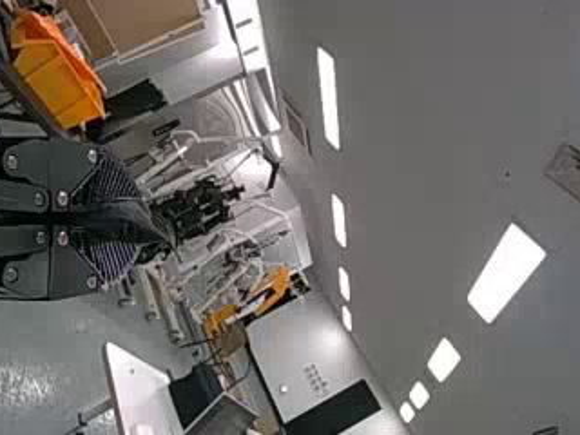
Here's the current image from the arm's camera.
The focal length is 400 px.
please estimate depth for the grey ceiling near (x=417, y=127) approx. 3.13 m
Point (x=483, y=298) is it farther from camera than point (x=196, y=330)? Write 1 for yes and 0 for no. 0
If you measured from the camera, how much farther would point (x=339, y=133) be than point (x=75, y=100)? approx. 3.19 m
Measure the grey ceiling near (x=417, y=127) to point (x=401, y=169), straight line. approx. 0.60 m
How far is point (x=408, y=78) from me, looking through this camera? approx. 2.94 m
